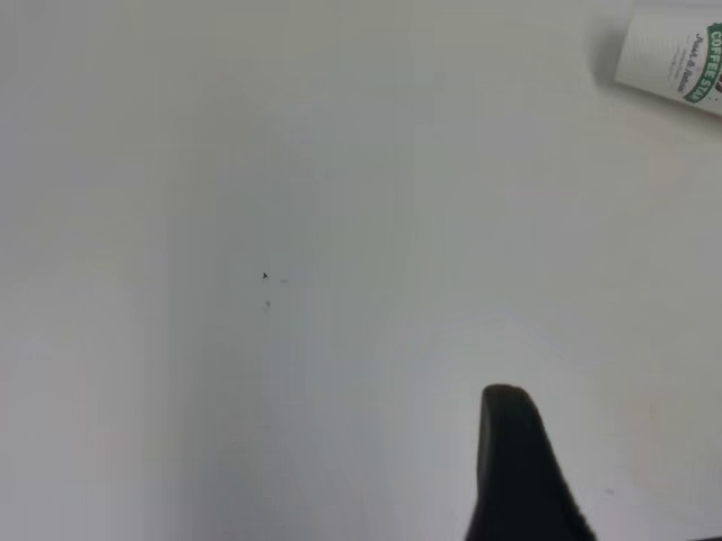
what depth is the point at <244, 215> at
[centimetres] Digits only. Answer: 51.2
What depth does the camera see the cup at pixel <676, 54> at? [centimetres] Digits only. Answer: 47.9
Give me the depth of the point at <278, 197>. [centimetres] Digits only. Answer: 51.6
